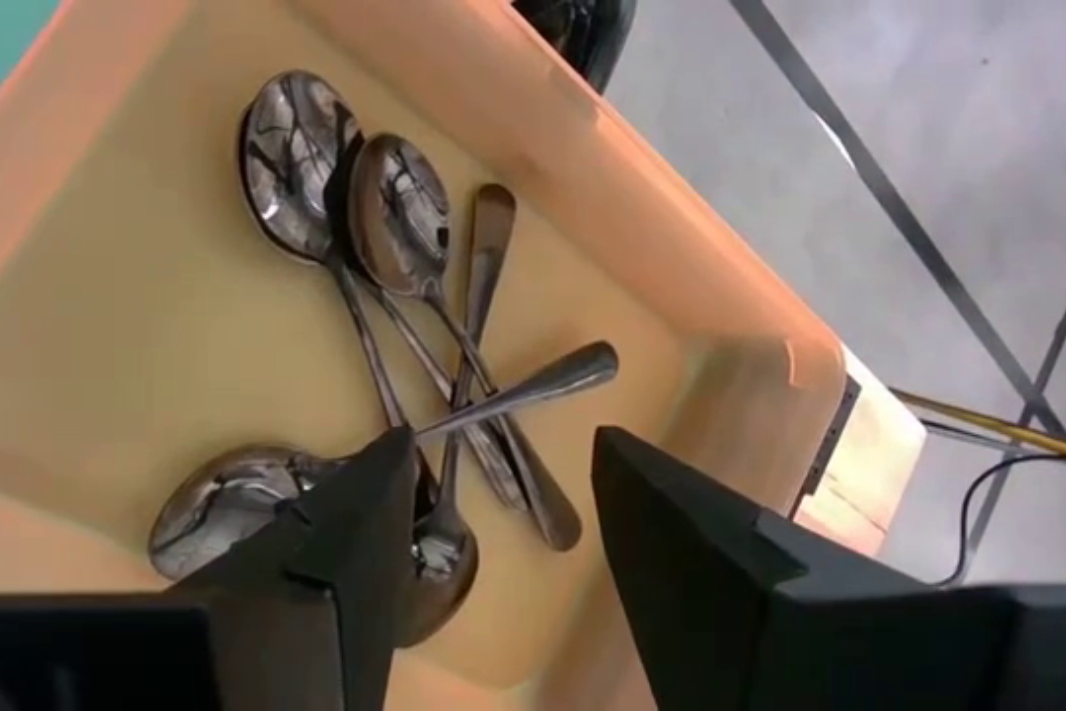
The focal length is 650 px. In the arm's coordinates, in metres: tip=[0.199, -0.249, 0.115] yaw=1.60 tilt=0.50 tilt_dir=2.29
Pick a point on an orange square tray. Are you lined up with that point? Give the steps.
Orange square tray: pixel (66, 376)
Where the gripper would land: (352, 389)
Error right in the image ≈ -0.085 m
Error up in the image ≈ 0.007 m
Image right, in the arm's axes = (cos(yaw), sin(yaw)) = (cos(1.60), sin(1.60)) = (-0.029, 1.000)
Image up, in the arm's axes = (-sin(yaw), cos(yaw)) = (-1.000, -0.029)
Move = error right × image right + error up × image up = -0.085 × (-0.029, 1.000) + 0.007 × (-1.000, -0.029) = (-0.005, -0.085) m
New position = tip + move = (0.199, -0.249) + (-0.005, -0.085) = (0.194, -0.334) m
Distance to move = √((-0.005)² + (-0.085)²) = 0.085 m
Lined up (within 0.02 m)? 0.085 ≥ 0.02, so no
